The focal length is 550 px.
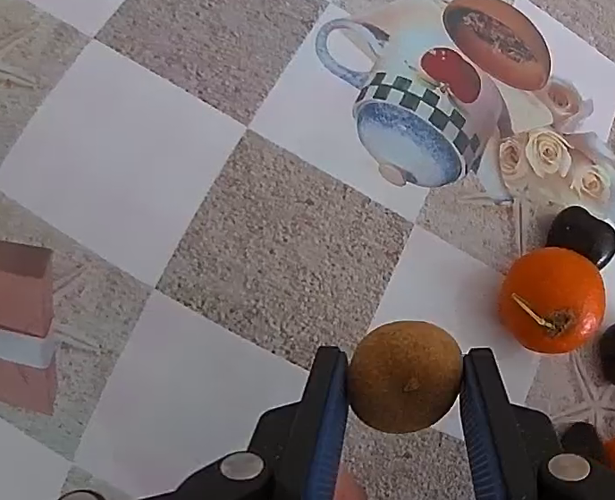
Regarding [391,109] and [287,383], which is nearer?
[287,383]

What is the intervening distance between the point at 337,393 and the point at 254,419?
0.068 meters

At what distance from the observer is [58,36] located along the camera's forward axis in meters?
0.172

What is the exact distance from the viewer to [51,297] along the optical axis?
0.521ft

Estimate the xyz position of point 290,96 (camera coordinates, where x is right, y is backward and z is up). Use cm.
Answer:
(-0.7, -18.7, 5.3)

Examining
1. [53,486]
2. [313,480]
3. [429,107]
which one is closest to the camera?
[313,480]

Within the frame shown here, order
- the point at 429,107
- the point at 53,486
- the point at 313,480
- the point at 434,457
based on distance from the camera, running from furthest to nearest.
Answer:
the point at 429,107, the point at 434,457, the point at 53,486, the point at 313,480

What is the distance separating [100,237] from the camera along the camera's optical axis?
0.542 ft

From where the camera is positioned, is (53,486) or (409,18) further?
(409,18)

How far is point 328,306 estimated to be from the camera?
0.581 feet

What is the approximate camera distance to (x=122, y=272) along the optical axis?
0.165m

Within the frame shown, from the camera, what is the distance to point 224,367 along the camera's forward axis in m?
0.167

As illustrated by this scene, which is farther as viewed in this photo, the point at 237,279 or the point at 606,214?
the point at 606,214

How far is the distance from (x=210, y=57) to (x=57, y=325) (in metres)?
0.103

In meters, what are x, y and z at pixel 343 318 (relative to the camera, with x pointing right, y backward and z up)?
(0.011, -0.177, -0.022)

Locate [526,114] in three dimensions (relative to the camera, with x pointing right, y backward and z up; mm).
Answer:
(88, -206, 55)

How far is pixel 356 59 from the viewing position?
194mm

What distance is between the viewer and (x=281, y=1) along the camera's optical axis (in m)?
0.192

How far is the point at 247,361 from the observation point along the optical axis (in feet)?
0.552

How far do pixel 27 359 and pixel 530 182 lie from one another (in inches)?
7.51

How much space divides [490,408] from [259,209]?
107 millimetres

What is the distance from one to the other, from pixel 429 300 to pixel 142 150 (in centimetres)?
10.8
